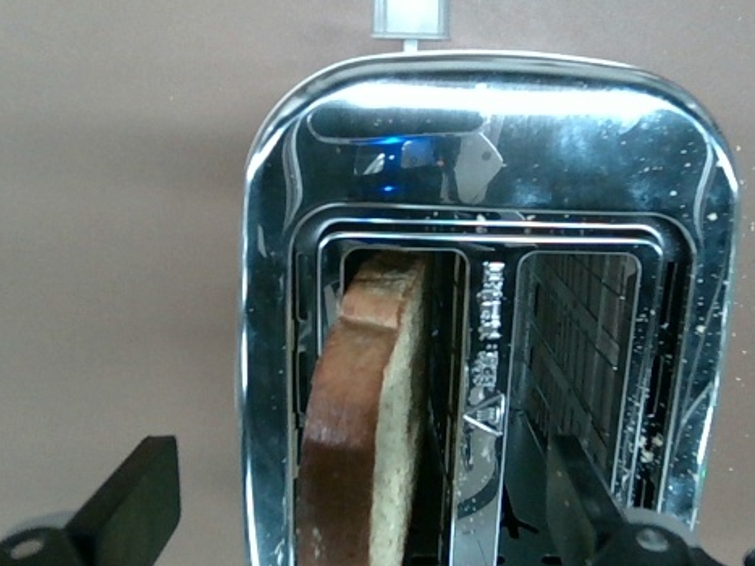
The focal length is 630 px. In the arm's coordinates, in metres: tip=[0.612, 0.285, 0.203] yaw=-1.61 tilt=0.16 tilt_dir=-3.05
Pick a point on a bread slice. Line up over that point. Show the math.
Bread slice: at (364, 411)
Where the gripper would land: (365, 449)
Offset right in the picture ≈ 0.001 m
Offset up in the picture ≈ 0.018 m
Picture right, in the arm's axes = (cos(yaw), sin(yaw)) = (cos(-1.61), sin(-1.61)) = (-0.039, -0.999)
Picture up, in the arm's axes = (-sin(yaw), cos(yaw)) = (0.999, -0.039)
Move = offset right * picture right + offset up * picture up = 0.001 * (-0.039, -0.999) + 0.018 * (0.999, -0.039) = (0.018, -0.002) m
New position = tip + move = (0.612, 0.285) + (0.018, -0.002) = (0.630, 0.283) m
Length of the move = sqrt(0.018^2 + (-0.002)^2) = 0.018 m
Already lined up (within 0.02 m)? 0.018 < 0.02, so yes
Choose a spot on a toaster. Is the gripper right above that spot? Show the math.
Toaster: at (563, 188)
Where the gripper would land: (365, 449)
Offset right in the picture ≈ 0.058 m
Offset up in the picture ≈ 0.063 m
Picture right, in the arm's axes = (cos(yaw), sin(yaw)) = (cos(-1.61), sin(-1.61)) = (-0.039, -0.999)
Picture up, in the arm's axes = (-sin(yaw), cos(yaw)) = (0.999, -0.039)
Move = offset right * picture right + offset up * picture up = 0.058 * (-0.039, -0.999) + 0.063 * (0.999, -0.039) = (0.061, -0.060) m
New position = tip + move = (0.612, 0.285) + (0.061, -0.060) = (0.673, 0.225) m
Length of the move = sqrt(0.061^2 + (-0.060)^2) = 0.086 m
Lined up (within 0.02 m)? 0.086 >= 0.02, so no
